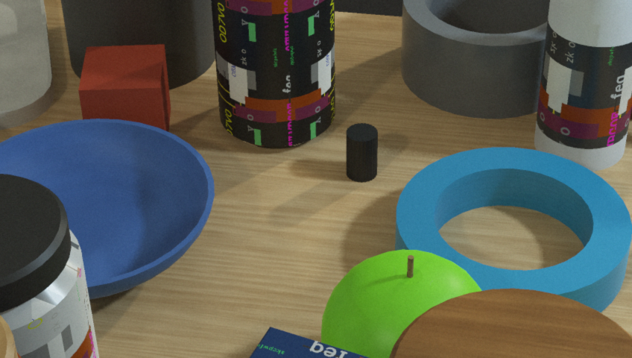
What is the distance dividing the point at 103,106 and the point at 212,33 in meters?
0.106

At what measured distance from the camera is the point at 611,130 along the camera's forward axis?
0.663 m

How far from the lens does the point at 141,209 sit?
65.1cm

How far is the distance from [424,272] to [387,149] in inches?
7.31

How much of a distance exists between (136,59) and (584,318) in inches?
14.46

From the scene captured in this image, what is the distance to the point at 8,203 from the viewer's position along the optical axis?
0.461m

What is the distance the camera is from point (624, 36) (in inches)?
24.71

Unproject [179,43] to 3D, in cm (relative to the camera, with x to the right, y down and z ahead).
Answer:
(-7.8, -7.7, 72.9)

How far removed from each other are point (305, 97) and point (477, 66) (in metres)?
0.098

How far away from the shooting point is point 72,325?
461 millimetres

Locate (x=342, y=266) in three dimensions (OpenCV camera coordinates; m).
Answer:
(0.013, 0.043, 0.621)

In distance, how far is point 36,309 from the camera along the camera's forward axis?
44.3cm

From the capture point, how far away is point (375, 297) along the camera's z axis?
0.510 m

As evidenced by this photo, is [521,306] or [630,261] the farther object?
[630,261]

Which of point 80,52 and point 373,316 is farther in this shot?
point 80,52

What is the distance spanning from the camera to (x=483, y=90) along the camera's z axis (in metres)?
0.705

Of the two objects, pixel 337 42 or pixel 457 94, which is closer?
pixel 457 94
